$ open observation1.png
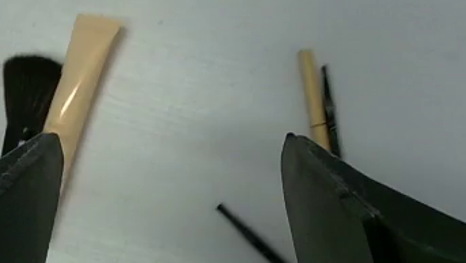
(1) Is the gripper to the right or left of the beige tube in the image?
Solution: right
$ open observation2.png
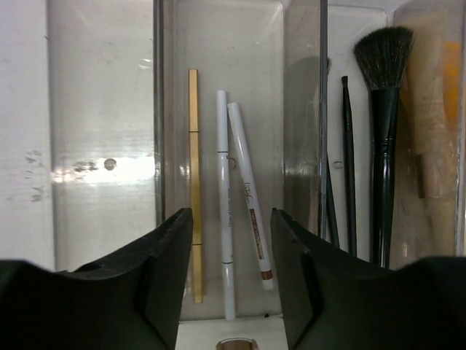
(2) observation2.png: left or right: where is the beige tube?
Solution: right
